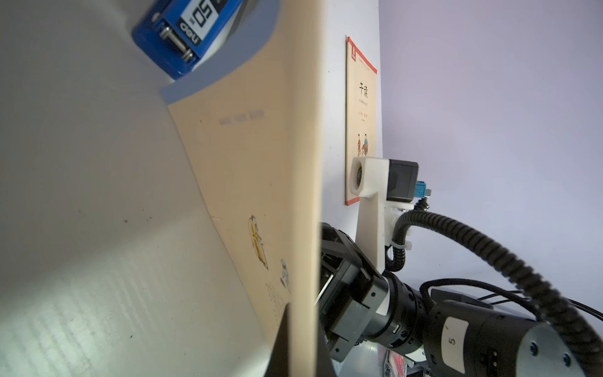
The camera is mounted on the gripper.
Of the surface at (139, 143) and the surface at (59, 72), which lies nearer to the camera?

The surface at (59, 72)

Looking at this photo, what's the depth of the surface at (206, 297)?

Approx. 16.6 cm

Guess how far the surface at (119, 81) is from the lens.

Approx. 11.8 cm

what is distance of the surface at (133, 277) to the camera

Approx. 12.7 cm

